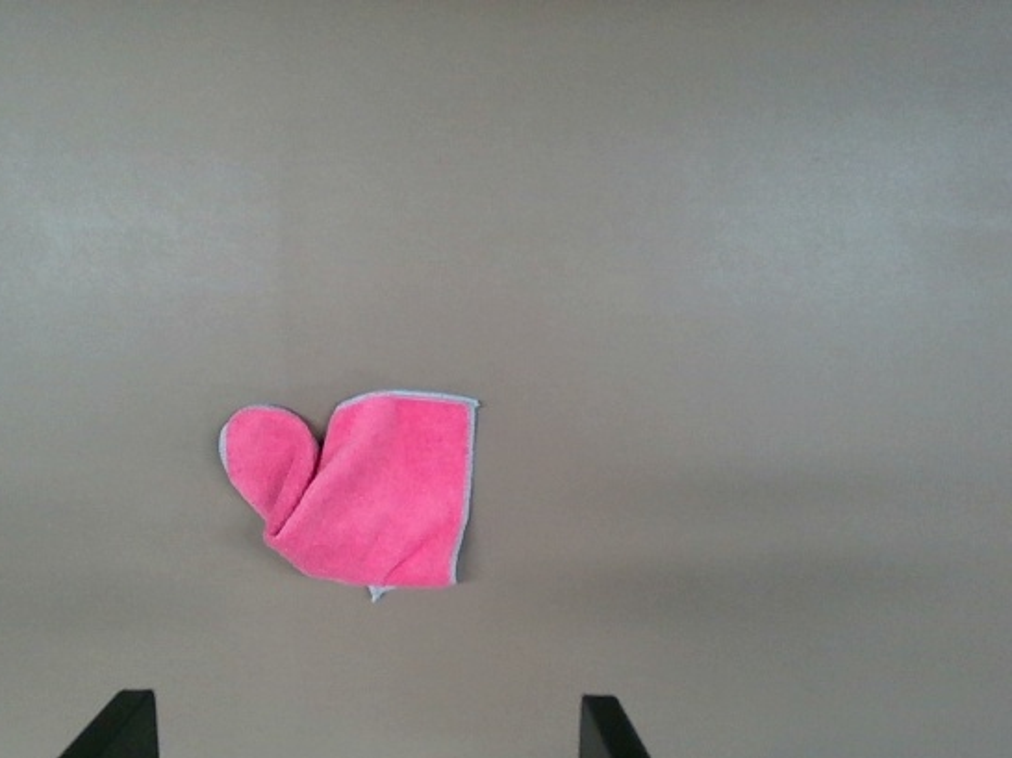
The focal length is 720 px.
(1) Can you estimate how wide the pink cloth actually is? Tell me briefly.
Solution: Maybe 17.7 centimeters.
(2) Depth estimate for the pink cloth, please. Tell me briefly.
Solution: That's 54.2 centimeters.
